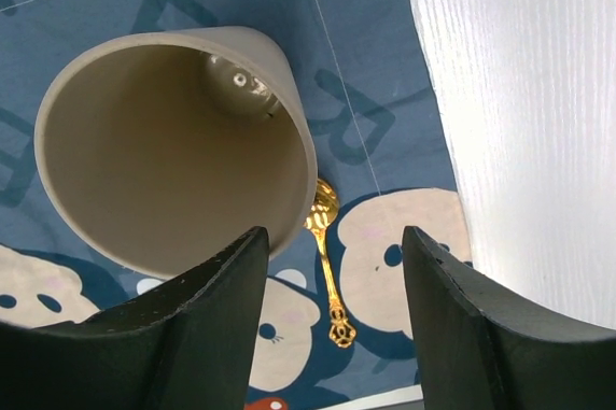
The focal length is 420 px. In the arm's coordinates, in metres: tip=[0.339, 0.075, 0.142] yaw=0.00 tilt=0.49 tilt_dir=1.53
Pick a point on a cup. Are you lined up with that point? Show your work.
Cup: pixel (163, 150)
Where the gripper would land: (332, 132)
Error right in the picture ≈ -0.077 m
Error up in the picture ≈ 0.012 m (measured in the arm's xy plane; from this camera angle, the point appears below the landing spot)
Picture right, in the arm's axes = (cos(yaw), sin(yaw)) = (cos(0.00), sin(0.00)) = (1.000, 0.000)
Picture up, in the arm's axes = (-sin(yaw), cos(yaw)) = (0.000, 1.000)
Move = error right · picture right + error up · picture up = -0.077 · (1.000, 0.000) + 0.012 · (0.000, 1.000) = (-0.077, 0.012) m
Target = tip + move = (0.339, 0.075) + (-0.077, 0.012) = (0.262, 0.087) m
Length of the move = √((-0.077)² + 0.012²) = 0.078 m
Lined up (within 0.02 m)? 0.078 ≥ 0.02, so no
